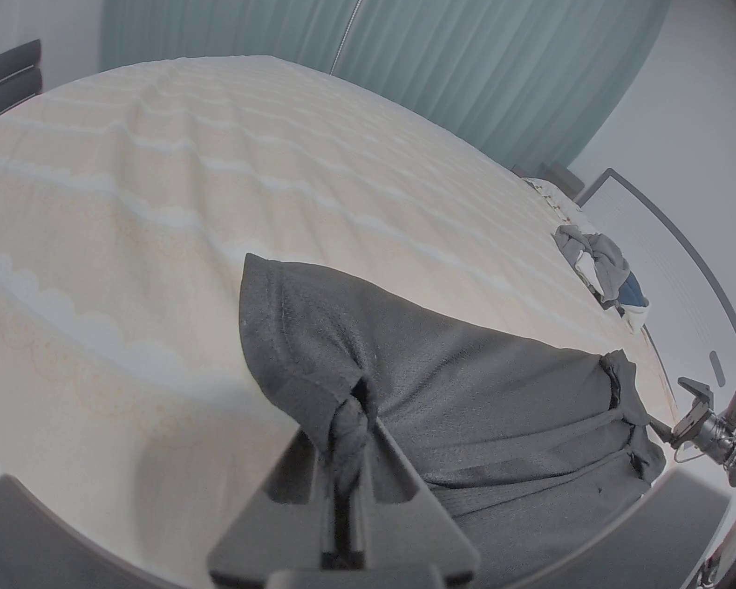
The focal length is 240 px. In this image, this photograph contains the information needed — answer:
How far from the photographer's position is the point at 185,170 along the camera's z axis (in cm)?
12.7

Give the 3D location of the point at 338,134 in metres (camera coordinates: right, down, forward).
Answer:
(-0.036, -0.217, 0.287)

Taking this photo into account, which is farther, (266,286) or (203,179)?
(203,179)

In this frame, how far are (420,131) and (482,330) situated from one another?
657 mm

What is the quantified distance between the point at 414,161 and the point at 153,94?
389 mm

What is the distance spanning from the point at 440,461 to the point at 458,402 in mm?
33

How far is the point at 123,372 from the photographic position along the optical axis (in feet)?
0.195

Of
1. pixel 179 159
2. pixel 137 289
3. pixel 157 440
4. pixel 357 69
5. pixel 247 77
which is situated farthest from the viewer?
pixel 357 69

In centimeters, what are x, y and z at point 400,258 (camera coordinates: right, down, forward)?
(2.4, -2.6, 17.5)

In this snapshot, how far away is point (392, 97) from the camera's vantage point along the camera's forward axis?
1094 millimetres

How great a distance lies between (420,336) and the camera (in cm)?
13.2

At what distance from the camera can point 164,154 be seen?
126 mm

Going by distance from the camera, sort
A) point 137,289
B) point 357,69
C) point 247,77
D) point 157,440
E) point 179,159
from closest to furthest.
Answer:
point 157,440
point 137,289
point 179,159
point 247,77
point 357,69

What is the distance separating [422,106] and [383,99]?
20.43 inches

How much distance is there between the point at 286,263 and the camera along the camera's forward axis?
0.406 feet

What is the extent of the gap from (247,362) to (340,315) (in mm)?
47

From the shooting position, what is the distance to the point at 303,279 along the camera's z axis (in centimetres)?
11.6

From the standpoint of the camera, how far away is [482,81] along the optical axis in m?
0.997

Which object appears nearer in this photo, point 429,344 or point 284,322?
point 284,322

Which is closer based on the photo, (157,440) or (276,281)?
(157,440)

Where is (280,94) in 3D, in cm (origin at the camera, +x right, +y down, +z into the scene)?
(-14.3, -34.8, 32.3)

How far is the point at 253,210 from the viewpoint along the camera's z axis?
13.5cm

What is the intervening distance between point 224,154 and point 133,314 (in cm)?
15.0
